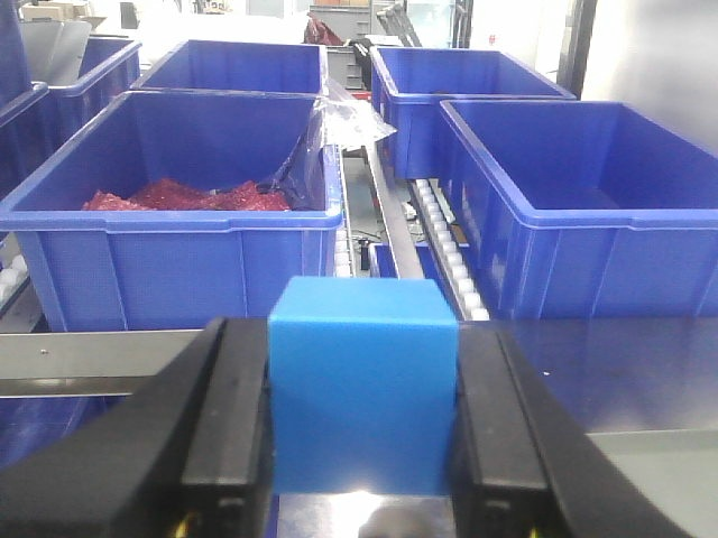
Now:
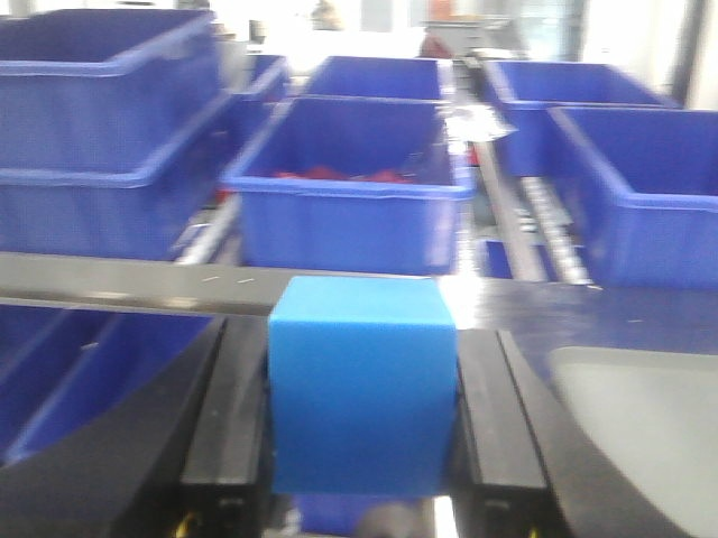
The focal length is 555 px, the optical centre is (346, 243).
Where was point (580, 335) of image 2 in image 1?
hidden
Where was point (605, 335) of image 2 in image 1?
hidden
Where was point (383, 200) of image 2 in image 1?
[226, 233]
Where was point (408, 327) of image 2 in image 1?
moved
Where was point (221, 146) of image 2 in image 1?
[38, 155]
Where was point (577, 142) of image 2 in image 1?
[468, 145]
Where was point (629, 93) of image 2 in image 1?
[522, 83]
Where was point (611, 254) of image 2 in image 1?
[514, 283]
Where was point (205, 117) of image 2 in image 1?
[4, 120]
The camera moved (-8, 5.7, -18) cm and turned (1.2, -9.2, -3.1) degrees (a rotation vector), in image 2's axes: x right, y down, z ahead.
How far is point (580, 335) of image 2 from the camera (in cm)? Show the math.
Same point in image 1: hidden, so can't triangulate
Estimated depth ≈ 67.8 cm
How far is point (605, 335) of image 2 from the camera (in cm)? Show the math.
Same point in image 1: hidden, so can't triangulate
Estimated depth ≈ 67.7 cm
